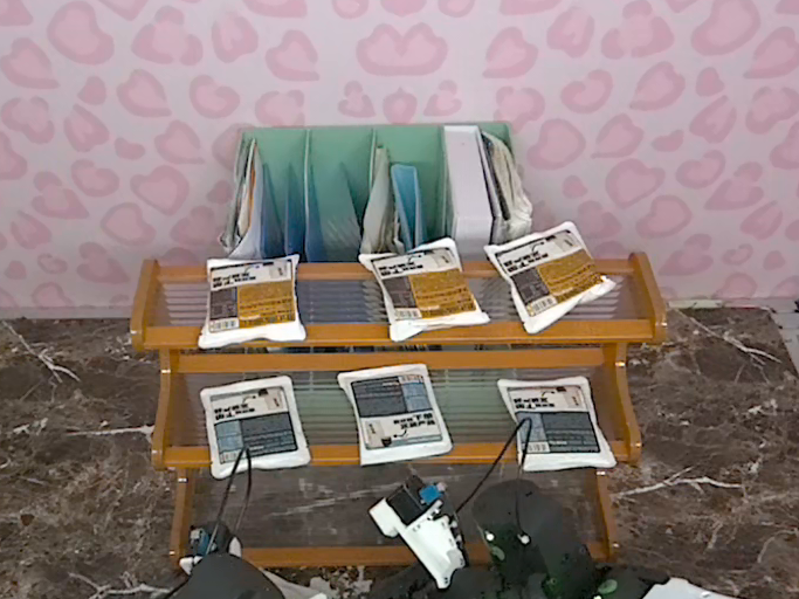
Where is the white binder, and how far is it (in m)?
(463, 153), 1.038 m
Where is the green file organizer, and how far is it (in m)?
(329, 191), 1.106 m
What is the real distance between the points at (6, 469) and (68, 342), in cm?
21.5
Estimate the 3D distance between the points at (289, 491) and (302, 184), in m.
0.377
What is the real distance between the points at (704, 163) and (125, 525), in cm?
83.9
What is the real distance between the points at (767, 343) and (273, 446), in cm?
73.1
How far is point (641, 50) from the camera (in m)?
0.990
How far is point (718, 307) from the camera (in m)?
1.261
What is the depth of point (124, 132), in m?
1.064
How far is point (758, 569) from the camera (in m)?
0.976
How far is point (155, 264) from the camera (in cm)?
85.9
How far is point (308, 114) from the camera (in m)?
1.056
